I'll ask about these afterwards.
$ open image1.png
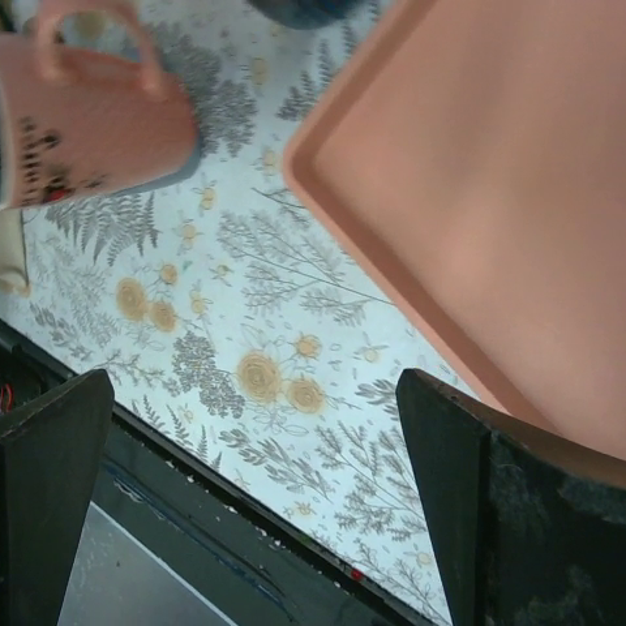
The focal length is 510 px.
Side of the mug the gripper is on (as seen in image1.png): right
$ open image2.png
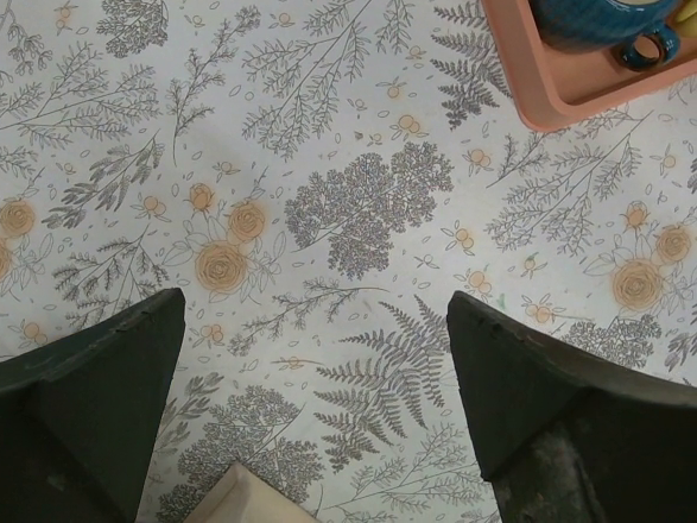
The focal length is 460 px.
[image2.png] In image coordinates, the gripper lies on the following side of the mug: left.
